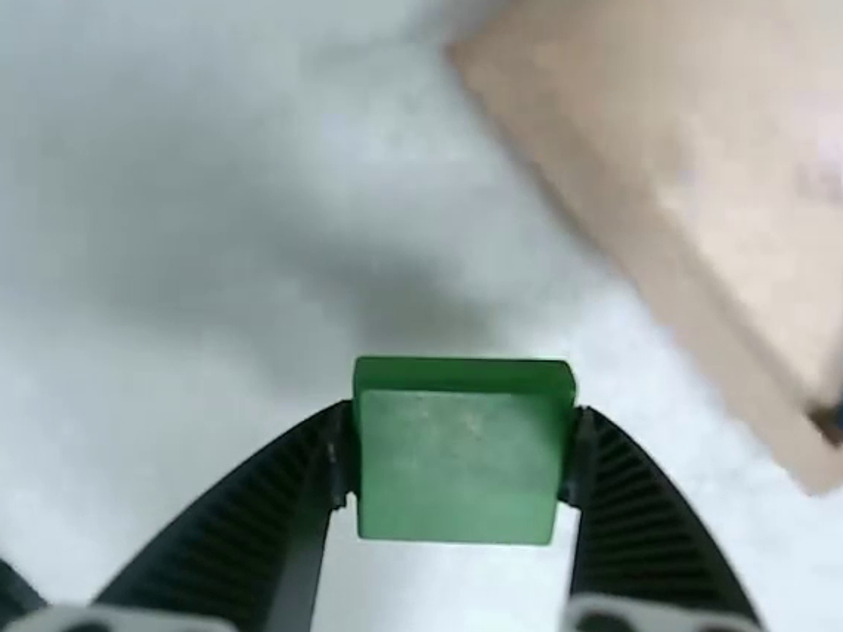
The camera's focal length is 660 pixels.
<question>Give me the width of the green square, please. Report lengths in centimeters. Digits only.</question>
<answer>3.9</answer>
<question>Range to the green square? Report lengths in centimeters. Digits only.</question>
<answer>11.7</answer>
